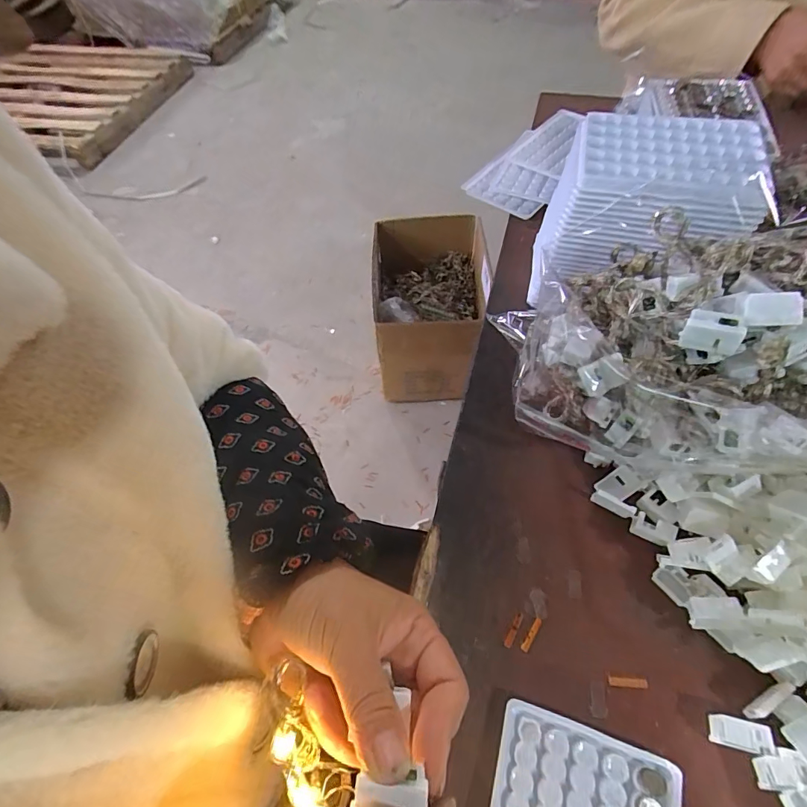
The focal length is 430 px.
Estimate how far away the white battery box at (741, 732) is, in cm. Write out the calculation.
Edges: (708, 727), (775, 745)
Physical size ≈ 3.8 cm
Size in pixels = √((775 − 708)² + (745 − 727)²) = 69 px
Depth = focal length × physical size ÷ size in pixels = 430 × 3.8 ÷ 69 = 23.7 cm
